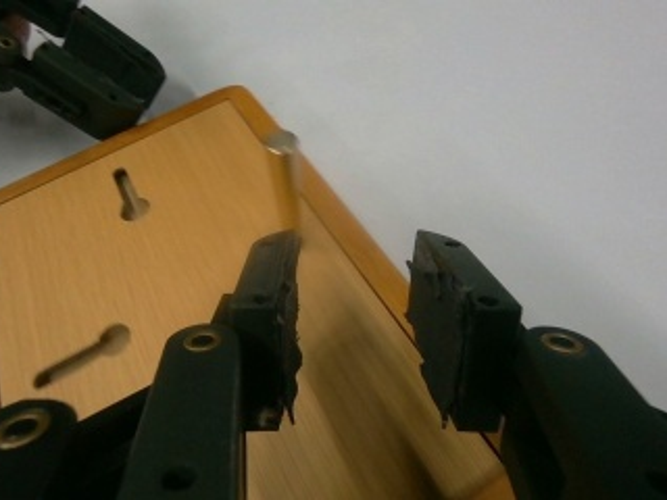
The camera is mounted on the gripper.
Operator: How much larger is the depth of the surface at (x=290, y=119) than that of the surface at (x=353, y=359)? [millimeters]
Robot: 85 mm.
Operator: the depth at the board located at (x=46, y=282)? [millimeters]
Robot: 138 mm.
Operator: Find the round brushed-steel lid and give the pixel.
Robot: Not in this picture.
